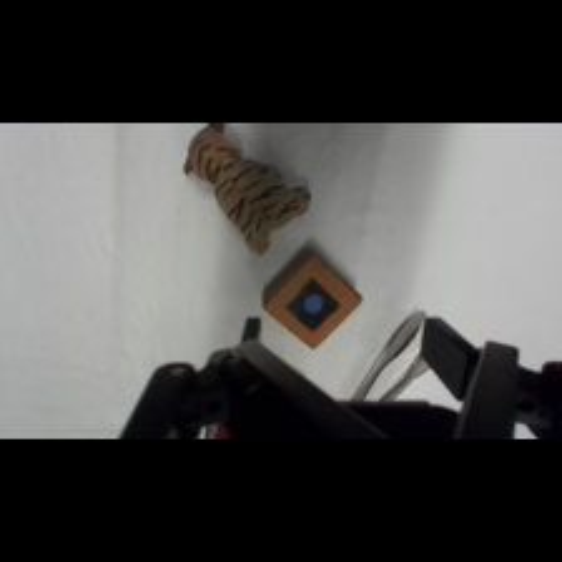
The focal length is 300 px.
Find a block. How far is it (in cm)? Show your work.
Position in the image: (309, 297)
Edge pixels: (283, 326), (334, 274)
Apparent size = √((334 − 283)² + (326 − 274)²) = 73 px
True size ≈ 8.9 cm
Distance = focal length × true size / apparent size = 300 × 8.9 / 73 = 36.6 cm
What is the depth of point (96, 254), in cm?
37.2
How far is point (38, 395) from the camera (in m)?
0.416
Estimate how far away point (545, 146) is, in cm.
38.2
